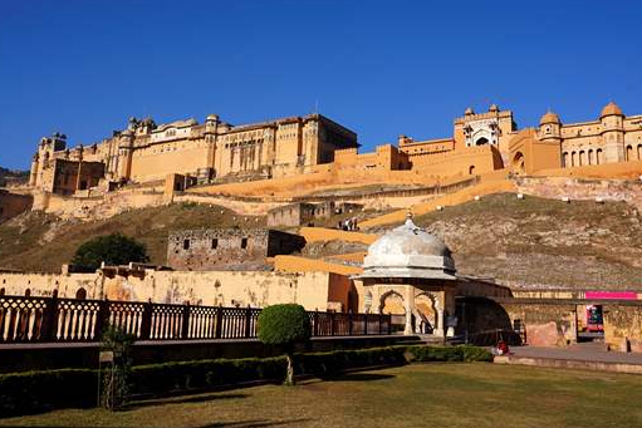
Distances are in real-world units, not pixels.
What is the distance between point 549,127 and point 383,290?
58647 mm

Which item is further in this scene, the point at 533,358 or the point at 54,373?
the point at 533,358

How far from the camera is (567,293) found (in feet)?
97.1

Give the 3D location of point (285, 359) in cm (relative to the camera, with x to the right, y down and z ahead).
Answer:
(-72, 301, 1296)

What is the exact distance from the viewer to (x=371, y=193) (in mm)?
62668

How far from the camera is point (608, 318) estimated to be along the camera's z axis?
24785 mm

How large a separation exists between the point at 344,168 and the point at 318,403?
220 feet

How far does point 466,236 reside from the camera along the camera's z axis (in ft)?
144

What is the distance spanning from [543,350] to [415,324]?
5143 millimetres

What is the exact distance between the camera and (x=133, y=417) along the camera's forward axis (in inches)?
327

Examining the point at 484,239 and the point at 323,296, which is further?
the point at 484,239

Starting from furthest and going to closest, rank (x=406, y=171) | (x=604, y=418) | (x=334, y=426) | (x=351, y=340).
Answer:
(x=406, y=171) → (x=351, y=340) → (x=604, y=418) → (x=334, y=426)

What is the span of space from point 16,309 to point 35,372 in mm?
1426

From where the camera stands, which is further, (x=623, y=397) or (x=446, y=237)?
(x=446, y=237)

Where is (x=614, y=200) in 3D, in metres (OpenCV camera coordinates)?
(22.21, -1.04, 46.51)

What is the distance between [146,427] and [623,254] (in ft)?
123

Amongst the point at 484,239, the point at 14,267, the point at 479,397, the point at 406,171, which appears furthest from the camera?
the point at 406,171

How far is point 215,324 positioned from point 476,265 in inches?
1082

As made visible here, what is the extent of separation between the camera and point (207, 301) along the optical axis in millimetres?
28428

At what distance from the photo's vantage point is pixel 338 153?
7911cm

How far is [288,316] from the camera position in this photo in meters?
12.1

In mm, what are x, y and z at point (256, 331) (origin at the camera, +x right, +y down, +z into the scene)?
(-1382, 2552, 13579)

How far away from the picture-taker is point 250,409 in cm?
930
